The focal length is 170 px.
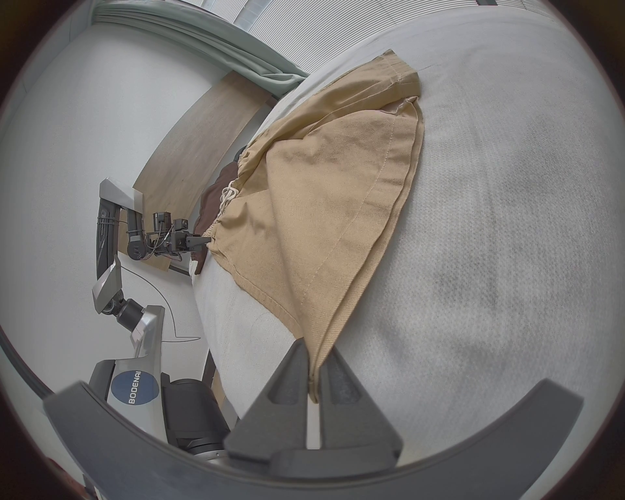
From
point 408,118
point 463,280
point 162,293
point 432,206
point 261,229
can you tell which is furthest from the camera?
point 162,293

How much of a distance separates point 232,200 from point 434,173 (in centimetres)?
38.9

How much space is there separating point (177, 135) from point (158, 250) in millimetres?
863

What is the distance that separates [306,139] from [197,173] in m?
0.986

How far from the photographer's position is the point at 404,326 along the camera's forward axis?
7.3cm

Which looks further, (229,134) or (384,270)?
(229,134)

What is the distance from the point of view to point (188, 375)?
2.959ft

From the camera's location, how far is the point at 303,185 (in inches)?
5.92

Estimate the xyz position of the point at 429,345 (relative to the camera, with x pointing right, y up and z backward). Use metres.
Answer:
(0.054, -0.043, -0.060)

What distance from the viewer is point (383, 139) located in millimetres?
111

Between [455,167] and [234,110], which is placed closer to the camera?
[455,167]

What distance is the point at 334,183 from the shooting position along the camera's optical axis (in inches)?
5.15

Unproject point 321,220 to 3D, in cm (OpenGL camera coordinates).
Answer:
(0.8, 2.2, -12.1)

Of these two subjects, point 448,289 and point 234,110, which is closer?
point 448,289

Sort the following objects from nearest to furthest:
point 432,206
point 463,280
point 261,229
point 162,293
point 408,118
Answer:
1. point 463,280
2. point 432,206
3. point 408,118
4. point 261,229
5. point 162,293

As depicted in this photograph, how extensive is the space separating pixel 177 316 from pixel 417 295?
129.8cm

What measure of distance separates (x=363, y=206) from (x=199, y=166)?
1119 mm

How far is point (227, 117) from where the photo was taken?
0.886m

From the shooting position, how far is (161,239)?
0.381 m

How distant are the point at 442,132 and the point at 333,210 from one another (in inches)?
4.06

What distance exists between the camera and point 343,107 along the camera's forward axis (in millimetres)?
147

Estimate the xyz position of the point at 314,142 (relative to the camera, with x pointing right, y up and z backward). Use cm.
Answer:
(0.4, 11.9, -16.5)

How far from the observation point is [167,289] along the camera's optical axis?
84.2cm
